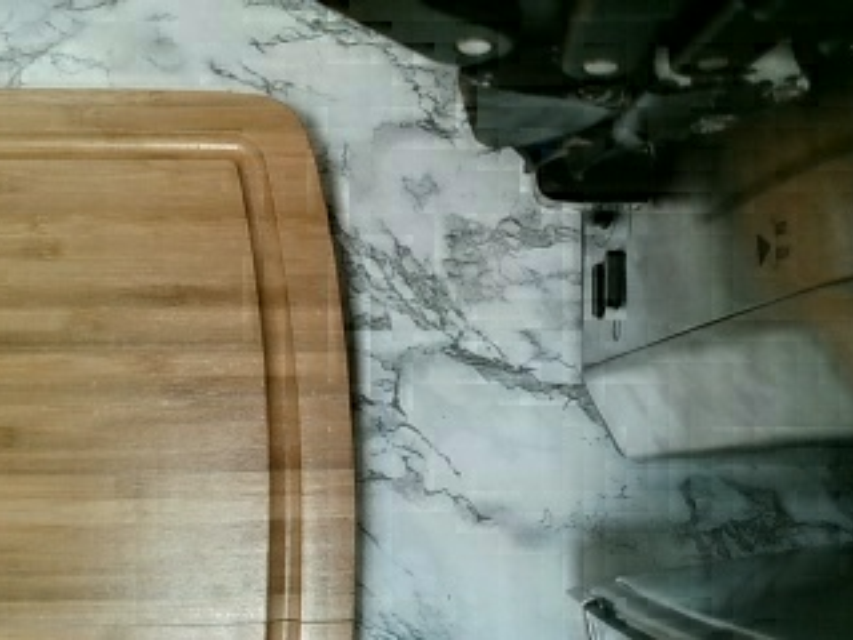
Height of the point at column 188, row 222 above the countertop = 0.7 inches
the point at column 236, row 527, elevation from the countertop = 0.7 inches
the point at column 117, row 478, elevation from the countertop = 0.8 inches
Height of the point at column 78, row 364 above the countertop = 0.8 inches
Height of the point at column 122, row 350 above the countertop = 0.7 inches
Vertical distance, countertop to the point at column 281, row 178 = 0.7 inches
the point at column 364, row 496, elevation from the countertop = 0.0 inches
